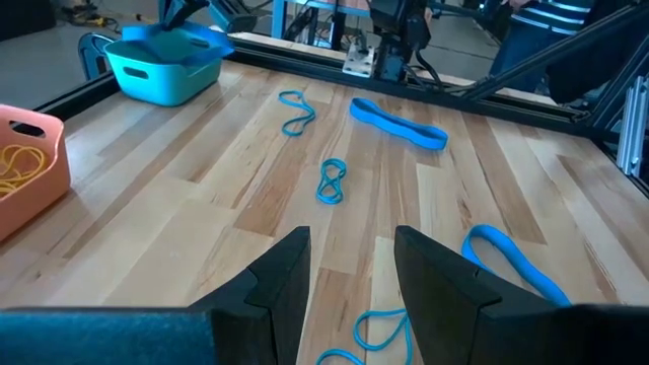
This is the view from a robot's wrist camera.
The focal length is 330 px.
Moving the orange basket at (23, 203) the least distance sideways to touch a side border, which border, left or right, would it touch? left
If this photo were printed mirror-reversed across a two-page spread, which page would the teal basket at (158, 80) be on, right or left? right
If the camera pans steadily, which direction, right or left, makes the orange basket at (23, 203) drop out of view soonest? right
